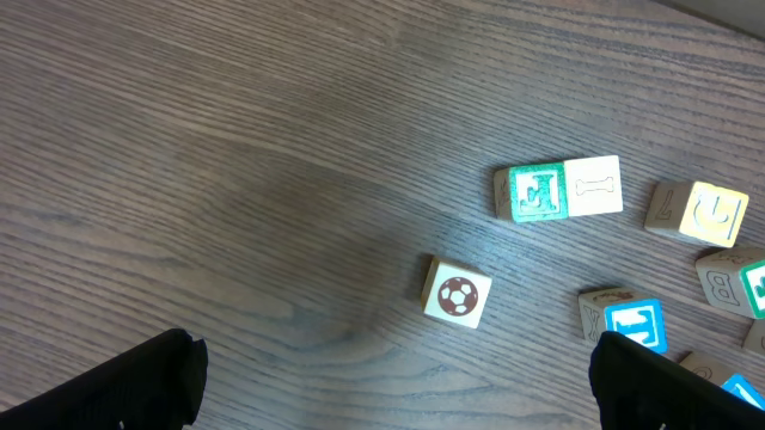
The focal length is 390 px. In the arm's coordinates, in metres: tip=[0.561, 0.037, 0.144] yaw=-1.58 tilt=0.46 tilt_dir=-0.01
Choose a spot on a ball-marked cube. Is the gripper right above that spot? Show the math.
Ball-marked cube: at (456, 292)
Going straight down, the gripper lands at: (381, 270)
Offset right in the picture ≈ 0.040 m
Offset up in the picture ≈ -0.008 m
Picture right, in the arm's axes = (cos(yaw), sin(yaw)) = (cos(-1.58), sin(-1.58)) = (-0.009, -1.000)
Picture up, in the arm's axes = (-sin(yaw), cos(yaw)) = (1.000, -0.009)
Move = offset right × picture right + offset up × picture up = 0.040 × (-0.009, -1.000) + (-0.008) × (1.000, -0.009) = (-0.008, -0.040) m
Target = tip + move = (0.561, 0.037) + (-0.008, -0.040) = (0.553, -0.003) m
Length of the move = √((-0.008)² + (-0.040)²) = 0.041 m
Lined up (within 0.02 m)? 0.041 ≥ 0.02, so no
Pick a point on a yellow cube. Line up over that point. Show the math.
Yellow cube: at (697, 209)
Going straight down, the gripper lands at: (381, 270)
Offset right in the picture ≈ 0.171 m
Offset up in the picture ≈ 0.039 m
Picture right, in the arm's axes = (cos(yaw), sin(yaw)) = (cos(-1.58), sin(-1.58)) = (-0.009, -1.000)
Picture up, in the arm's axes = (-sin(yaw), cos(yaw)) = (1.000, -0.009)
Move = offset right × picture right + offset up × picture up = 0.171 × (-0.009, -1.000) + 0.039 × (1.000, -0.009) = (0.037, -0.171) m
Target = tip + move = (0.561, 0.037) + (0.037, -0.171) = (0.598, -0.134) m
Length of the move = √(0.037² + (-0.171)²) = 0.175 m
Lined up already (within 0.02 m)? 0.175 ≥ 0.02, so no
